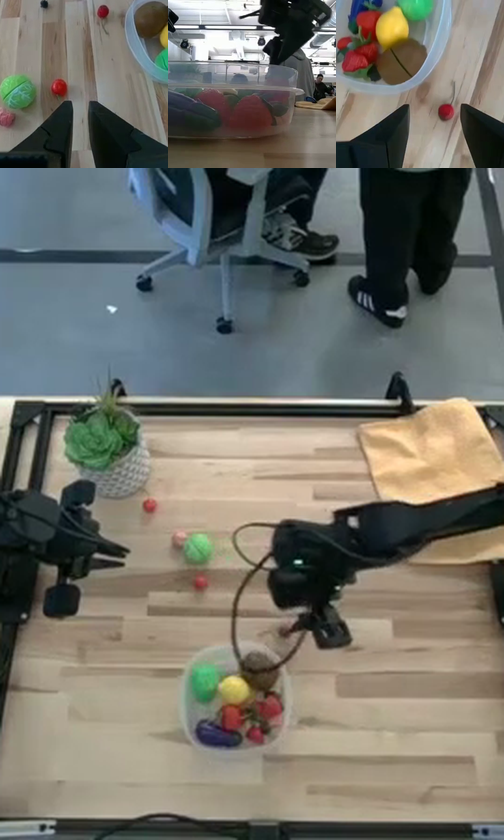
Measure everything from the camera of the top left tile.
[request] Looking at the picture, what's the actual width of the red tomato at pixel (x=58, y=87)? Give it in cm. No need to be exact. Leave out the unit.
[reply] 2
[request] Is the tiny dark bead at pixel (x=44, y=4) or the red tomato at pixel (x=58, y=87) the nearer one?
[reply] red tomato
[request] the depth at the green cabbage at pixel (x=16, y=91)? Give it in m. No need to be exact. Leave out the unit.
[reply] 0.28
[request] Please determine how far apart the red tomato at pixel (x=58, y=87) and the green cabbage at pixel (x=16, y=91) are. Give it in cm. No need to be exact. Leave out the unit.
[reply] 6
